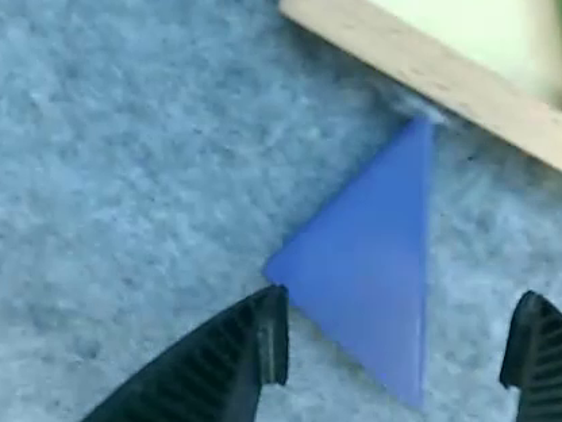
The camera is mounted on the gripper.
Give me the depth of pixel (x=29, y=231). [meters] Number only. 0.137
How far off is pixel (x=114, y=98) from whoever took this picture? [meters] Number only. 0.126
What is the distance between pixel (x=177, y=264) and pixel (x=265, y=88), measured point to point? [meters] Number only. 0.044
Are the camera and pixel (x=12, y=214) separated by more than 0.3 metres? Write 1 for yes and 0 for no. 0
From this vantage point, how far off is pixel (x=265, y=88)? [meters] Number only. 0.121
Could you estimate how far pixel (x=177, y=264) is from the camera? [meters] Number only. 0.136
